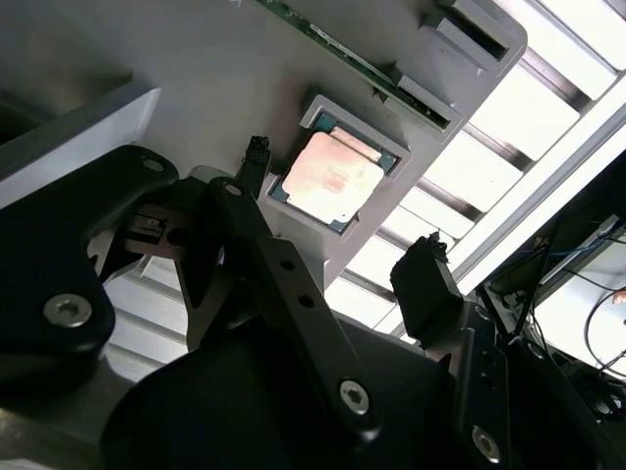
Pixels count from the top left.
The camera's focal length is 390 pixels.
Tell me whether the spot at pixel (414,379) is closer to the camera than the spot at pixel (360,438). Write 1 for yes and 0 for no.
0
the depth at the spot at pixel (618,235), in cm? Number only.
106.6
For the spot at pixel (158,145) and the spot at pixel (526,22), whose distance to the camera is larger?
spot at pixel (158,145)
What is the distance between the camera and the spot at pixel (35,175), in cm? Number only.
11.6
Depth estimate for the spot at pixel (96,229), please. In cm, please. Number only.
7.6
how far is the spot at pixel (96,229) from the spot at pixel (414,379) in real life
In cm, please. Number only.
7.1
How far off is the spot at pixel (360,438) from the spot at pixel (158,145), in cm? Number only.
19.3
